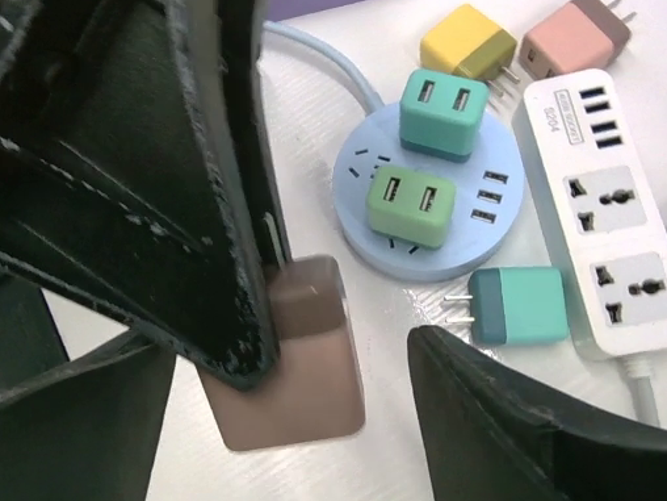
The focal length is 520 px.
**Right or left: which way to slide the gripper toward the teal plug near <443, 107>? Tell me briefly.**
Should be right.

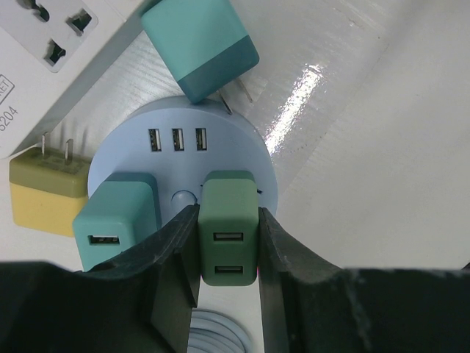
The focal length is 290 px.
**Right or left: which way to slide the gripper toward the teal charger near <120, 216>? Tell me briefly.**
Should be left.

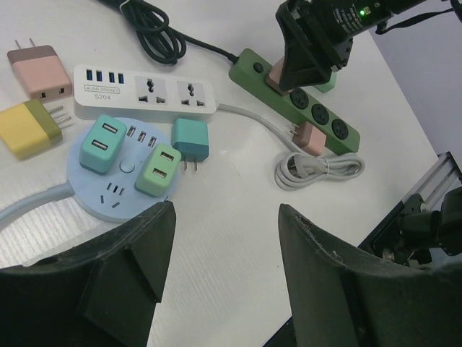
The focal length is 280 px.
**Right or left: which way to slide the gripper toward the teal plug near <102, 144>? Tell me briefly.**
Should be left.

